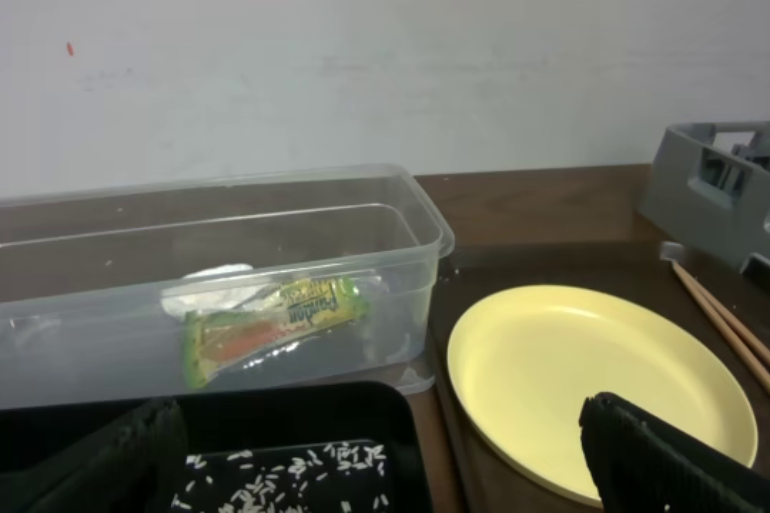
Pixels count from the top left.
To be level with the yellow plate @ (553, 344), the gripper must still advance 212 millimetres.
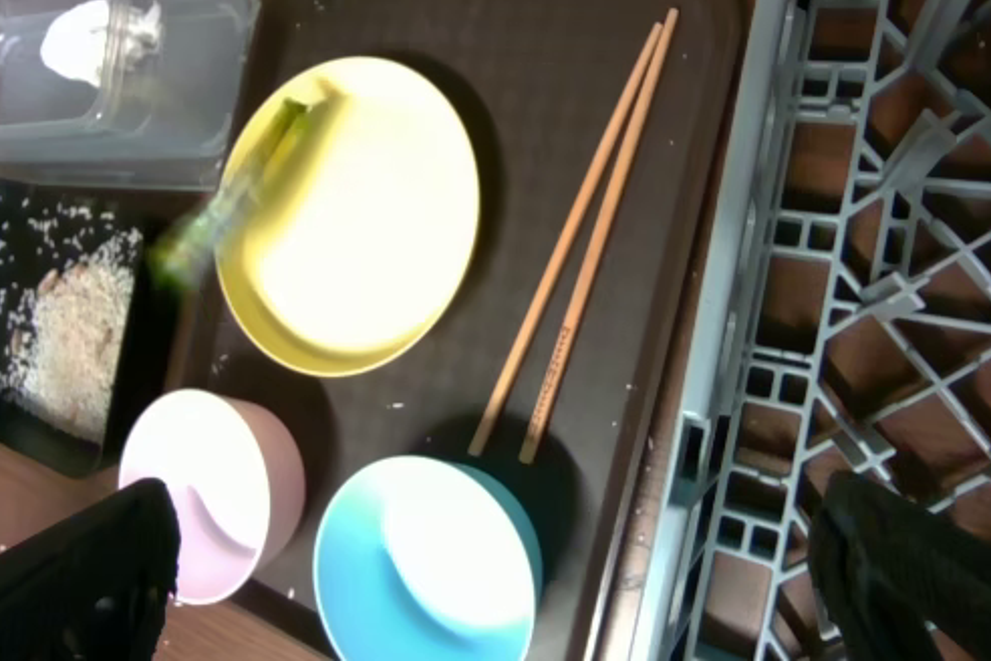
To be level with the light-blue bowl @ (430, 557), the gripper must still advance 188 millimetres.
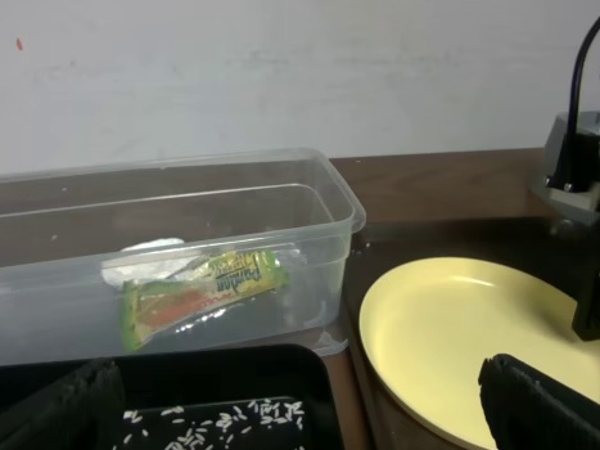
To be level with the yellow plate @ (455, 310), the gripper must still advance 212 millimetres.
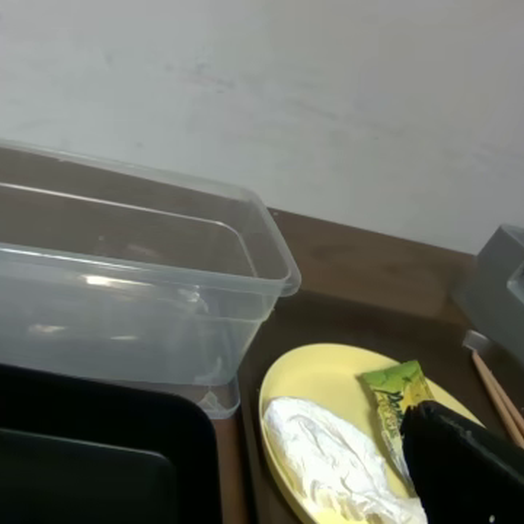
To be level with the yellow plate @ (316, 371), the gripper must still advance 223 millimetres.
